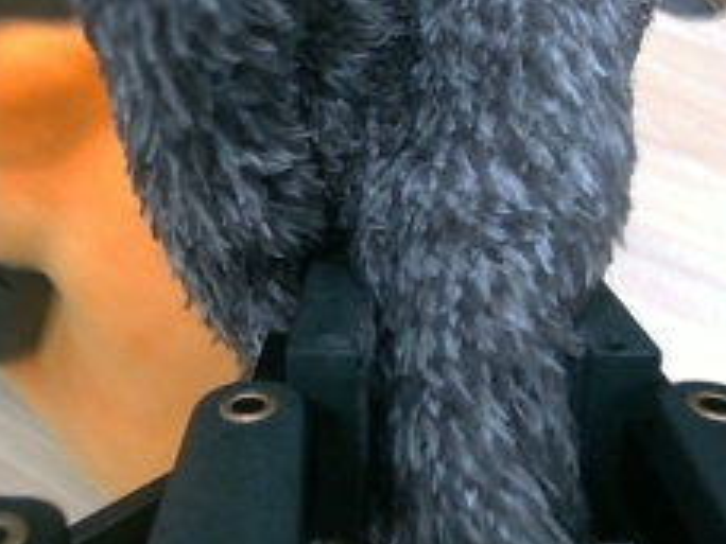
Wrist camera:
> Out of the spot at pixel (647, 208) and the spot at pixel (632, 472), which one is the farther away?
the spot at pixel (647, 208)
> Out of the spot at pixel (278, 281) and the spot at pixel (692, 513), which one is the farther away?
the spot at pixel (278, 281)
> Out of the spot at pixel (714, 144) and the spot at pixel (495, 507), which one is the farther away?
the spot at pixel (714, 144)
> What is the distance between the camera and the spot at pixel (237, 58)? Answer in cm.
7.8 centimeters
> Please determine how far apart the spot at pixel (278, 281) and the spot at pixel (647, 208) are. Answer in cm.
20.2 centimeters
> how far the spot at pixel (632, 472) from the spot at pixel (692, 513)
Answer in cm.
1.5 centimeters
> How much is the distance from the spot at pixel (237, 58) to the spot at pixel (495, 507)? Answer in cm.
5.6 centimeters
